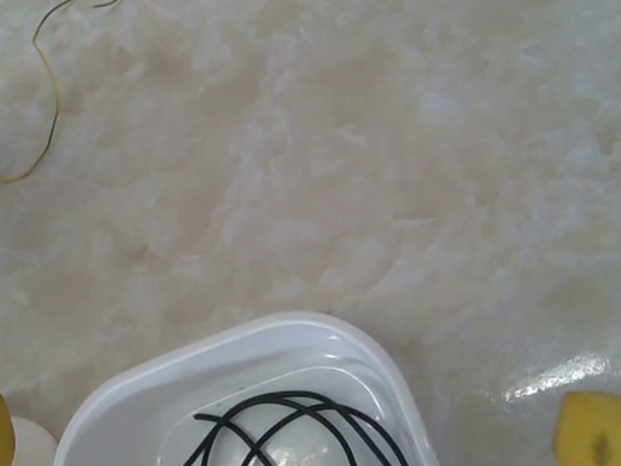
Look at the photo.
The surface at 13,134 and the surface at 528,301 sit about 35.0 centimeters from each other.
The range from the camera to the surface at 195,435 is 29.4 centimeters.
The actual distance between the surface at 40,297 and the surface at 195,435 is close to 13.6 centimeters.
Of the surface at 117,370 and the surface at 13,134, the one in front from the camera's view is the surface at 117,370.
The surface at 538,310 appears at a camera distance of 28.0 centimeters.
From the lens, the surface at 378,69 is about 33.4 centimeters away.
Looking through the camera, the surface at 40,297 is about 34.0 centimeters away.
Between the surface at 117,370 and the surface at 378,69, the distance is 23.5 centimeters.
